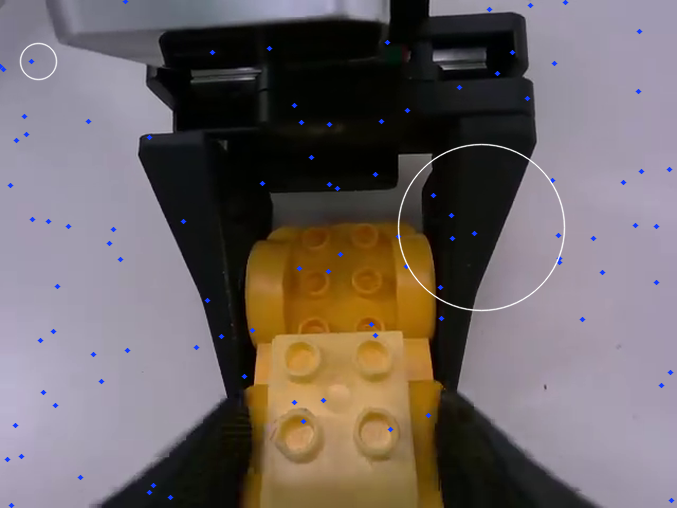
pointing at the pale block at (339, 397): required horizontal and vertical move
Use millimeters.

left by 1 millimeter; up by 7 millimeters

